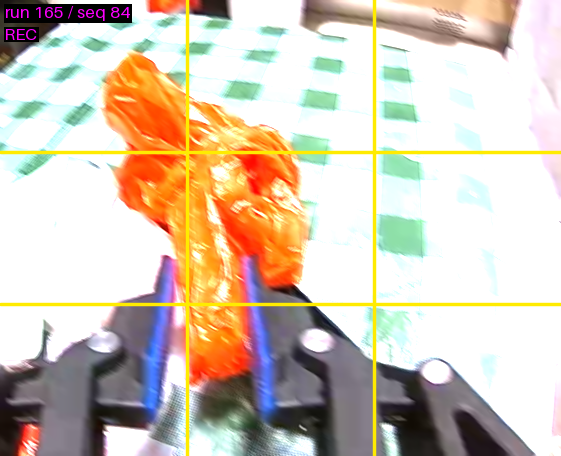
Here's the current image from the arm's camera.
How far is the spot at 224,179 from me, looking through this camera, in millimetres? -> around 146 mm
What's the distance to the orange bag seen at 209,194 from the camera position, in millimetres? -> around 141 mm
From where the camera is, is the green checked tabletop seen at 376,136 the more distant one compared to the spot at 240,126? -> yes
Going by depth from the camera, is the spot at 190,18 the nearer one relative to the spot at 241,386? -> no
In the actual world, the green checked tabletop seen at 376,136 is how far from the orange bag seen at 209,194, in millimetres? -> around 157 mm
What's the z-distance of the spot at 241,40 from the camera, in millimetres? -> around 344 mm
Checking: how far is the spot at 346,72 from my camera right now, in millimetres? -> around 311 mm
